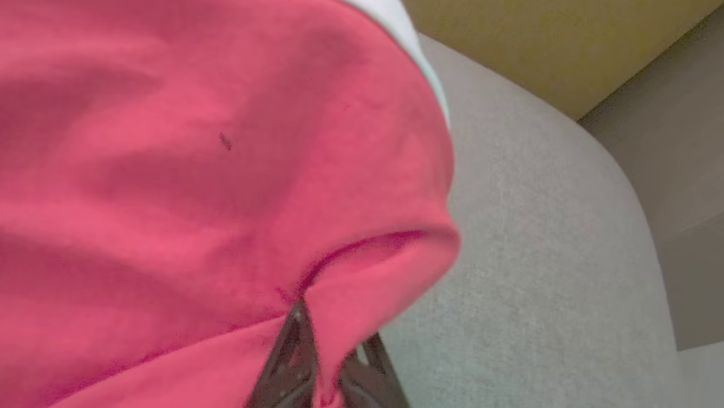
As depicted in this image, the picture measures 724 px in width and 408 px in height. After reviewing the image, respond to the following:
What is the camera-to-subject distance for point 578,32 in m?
0.407

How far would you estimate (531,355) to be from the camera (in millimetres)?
217

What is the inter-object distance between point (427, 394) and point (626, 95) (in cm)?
41.6

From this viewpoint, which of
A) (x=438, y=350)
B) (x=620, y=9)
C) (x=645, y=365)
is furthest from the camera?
(x=620, y=9)

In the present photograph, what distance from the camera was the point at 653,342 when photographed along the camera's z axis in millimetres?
265

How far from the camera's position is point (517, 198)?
0.924ft

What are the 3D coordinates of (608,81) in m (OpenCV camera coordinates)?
(0.231, -0.113, 0.445)

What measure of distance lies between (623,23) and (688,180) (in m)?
0.142

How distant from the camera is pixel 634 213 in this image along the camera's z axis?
14.02 inches

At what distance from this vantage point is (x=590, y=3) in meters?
0.385

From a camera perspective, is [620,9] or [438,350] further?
[620,9]

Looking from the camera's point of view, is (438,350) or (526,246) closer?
(438,350)

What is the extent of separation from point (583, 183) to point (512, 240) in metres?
0.122

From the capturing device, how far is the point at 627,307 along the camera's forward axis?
0.275 metres

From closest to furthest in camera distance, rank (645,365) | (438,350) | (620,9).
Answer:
(438,350) → (645,365) → (620,9)

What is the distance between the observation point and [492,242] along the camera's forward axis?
24.7cm

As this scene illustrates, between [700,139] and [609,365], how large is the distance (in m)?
0.251

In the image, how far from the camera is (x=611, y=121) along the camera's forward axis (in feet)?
1.555

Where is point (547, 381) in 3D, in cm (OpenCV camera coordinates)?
(9.4, 8.9, 21.2)

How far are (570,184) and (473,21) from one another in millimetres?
172

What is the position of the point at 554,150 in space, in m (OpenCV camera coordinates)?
(0.145, -0.039, 0.347)

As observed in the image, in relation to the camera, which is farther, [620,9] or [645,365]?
[620,9]

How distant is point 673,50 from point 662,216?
6.08 inches
